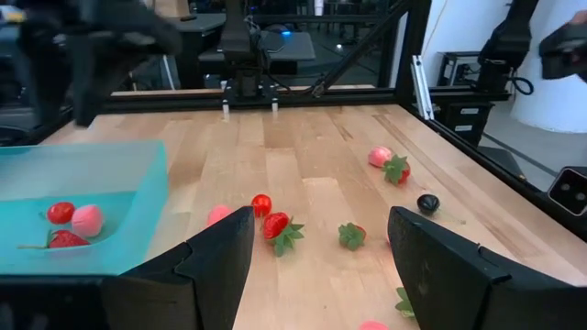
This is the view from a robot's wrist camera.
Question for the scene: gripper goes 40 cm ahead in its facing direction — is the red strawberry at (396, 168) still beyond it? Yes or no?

no

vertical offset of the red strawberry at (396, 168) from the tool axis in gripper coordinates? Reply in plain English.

Go 7.9 cm down.

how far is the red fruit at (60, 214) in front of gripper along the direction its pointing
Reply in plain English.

Something like 17.8 cm.

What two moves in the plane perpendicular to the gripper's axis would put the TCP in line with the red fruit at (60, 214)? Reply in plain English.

It's 26.1 cm left and 9.7 cm down in the gripper's frame.

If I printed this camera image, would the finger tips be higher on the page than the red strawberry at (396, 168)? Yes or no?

No.

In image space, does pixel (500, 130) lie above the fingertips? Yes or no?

Yes.

